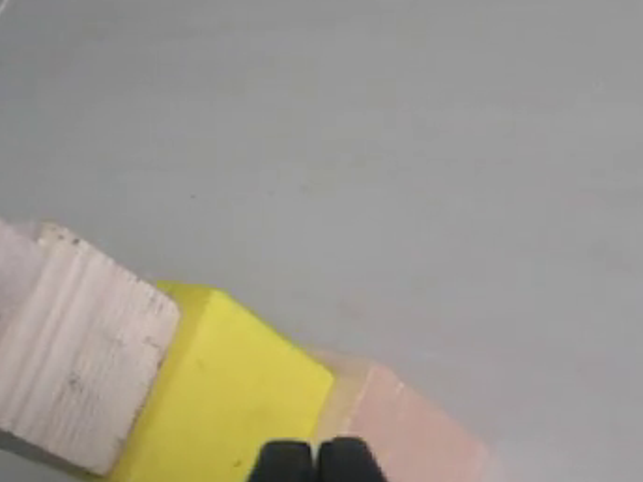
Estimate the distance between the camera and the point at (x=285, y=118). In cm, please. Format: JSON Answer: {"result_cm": 52.0}
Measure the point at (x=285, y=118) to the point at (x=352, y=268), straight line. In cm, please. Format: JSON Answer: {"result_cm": 12.8}
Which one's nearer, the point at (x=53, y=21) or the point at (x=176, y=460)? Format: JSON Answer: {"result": "point at (x=176, y=460)"}
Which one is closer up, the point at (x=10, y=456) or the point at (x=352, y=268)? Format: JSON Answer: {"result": "point at (x=352, y=268)"}
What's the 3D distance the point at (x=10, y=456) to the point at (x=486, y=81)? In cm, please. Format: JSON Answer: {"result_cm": 32.5}
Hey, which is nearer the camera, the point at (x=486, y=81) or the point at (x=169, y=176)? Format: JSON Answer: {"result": "point at (x=486, y=81)"}
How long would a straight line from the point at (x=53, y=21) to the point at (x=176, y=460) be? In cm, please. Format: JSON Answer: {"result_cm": 63.3}
